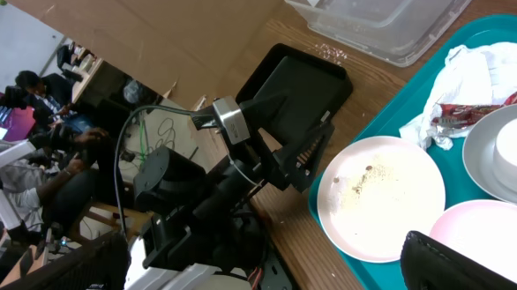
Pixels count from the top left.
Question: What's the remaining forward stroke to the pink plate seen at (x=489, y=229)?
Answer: 18.3 centimetres

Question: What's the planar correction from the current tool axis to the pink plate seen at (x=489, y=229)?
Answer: 25.7 centimetres right / 15.7 centimetres down

